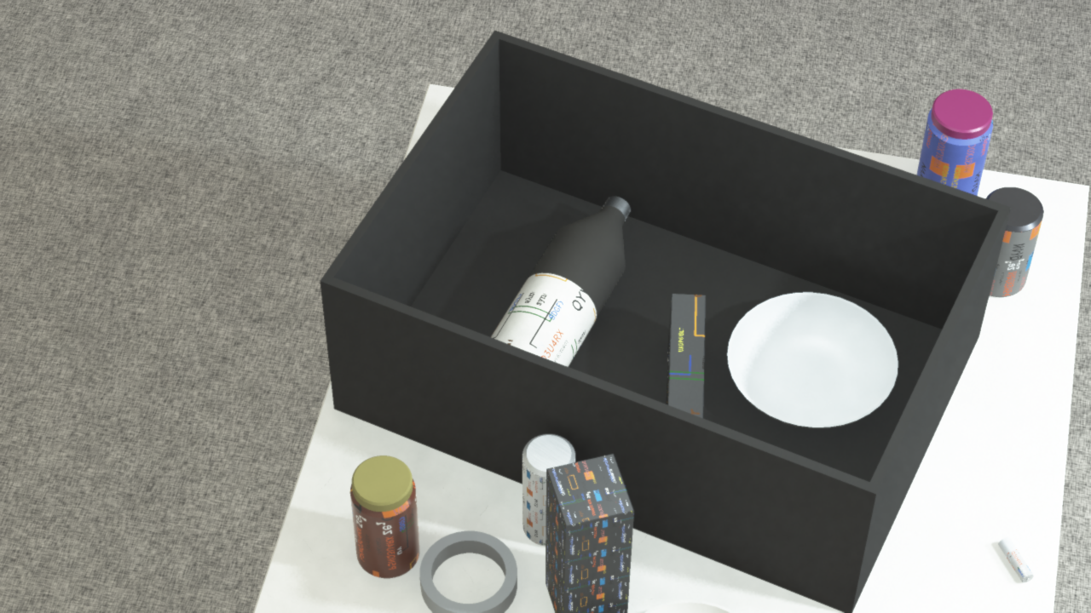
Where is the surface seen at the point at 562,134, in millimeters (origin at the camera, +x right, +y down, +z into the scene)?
(19, -196, 2666)

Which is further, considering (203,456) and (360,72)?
(360,72)

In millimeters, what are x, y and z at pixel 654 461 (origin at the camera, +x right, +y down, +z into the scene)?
(109, 156, 2346)

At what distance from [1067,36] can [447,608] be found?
192.0cm

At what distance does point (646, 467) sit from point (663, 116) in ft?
1.396

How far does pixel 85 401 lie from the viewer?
11.075 feet

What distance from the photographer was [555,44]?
3.833m

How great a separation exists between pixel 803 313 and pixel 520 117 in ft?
1.293

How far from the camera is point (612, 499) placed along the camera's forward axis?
2.228 meters

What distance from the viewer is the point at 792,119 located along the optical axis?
3.731 m

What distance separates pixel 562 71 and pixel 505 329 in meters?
0.301

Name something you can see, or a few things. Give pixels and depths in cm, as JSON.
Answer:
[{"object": "battery", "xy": [1016, 559], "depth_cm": 241.7}, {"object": "box", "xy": [588, 537], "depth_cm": 223.5}]

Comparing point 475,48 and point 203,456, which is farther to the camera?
point 475,48

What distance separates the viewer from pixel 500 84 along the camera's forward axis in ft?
8.697

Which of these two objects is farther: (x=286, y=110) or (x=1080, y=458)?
(x=286, y=110)

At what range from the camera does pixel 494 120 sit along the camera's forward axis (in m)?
2.680

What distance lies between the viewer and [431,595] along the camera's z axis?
7.789 ft

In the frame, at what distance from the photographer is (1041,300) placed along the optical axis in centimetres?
265.0
